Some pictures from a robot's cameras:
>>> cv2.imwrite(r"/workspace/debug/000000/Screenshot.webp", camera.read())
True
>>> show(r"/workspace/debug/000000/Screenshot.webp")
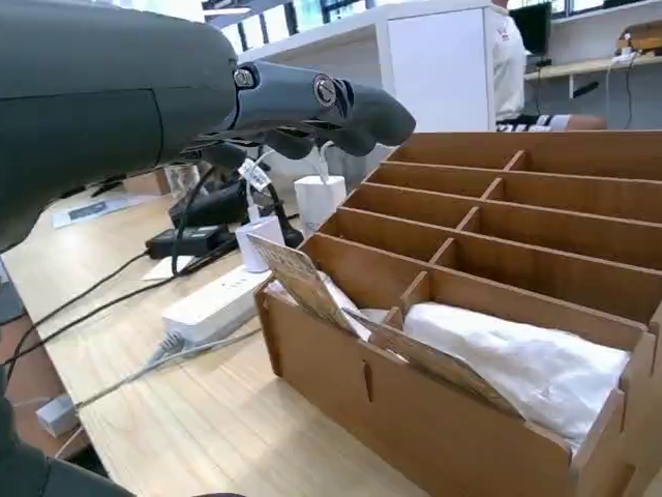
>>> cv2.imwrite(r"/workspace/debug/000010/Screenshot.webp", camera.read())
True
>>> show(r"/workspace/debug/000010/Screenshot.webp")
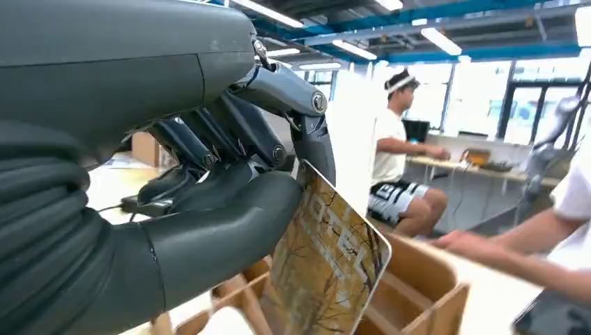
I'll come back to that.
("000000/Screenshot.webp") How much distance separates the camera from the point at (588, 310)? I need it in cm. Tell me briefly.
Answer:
Looks like 17.6cm.
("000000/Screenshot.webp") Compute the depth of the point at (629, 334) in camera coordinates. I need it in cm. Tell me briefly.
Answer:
That's 16.5cm.
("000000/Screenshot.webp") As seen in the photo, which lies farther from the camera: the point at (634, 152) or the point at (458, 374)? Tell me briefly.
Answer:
It would be the point at (634, 152).
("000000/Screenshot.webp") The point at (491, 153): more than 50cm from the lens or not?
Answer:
no
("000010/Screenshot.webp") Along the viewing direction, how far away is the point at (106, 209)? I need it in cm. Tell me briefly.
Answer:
About 56.0cm.
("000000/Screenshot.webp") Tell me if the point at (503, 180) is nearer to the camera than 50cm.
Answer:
yes
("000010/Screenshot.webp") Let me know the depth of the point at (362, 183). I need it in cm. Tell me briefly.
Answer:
61.8cm from the camera.
